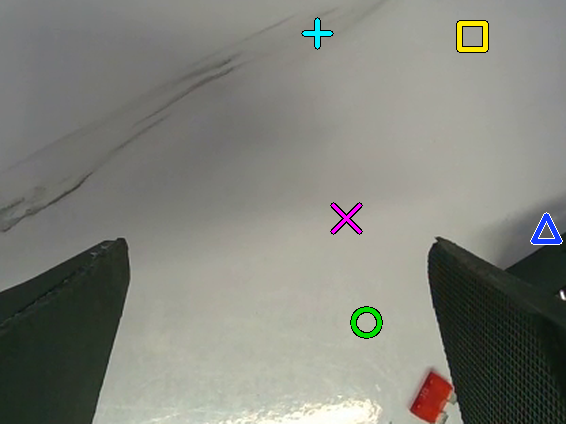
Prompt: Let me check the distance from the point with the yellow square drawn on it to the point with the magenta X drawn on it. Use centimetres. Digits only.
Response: 9.7

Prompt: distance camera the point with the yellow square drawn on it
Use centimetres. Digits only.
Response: 22.4

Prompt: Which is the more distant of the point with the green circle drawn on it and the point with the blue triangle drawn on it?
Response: point with the blue triangle drawn on it

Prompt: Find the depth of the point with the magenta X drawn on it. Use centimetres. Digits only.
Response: 20.8

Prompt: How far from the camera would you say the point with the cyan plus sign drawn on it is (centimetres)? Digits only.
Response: 19.6

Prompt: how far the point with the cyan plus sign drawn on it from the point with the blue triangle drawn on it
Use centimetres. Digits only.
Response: 14.2

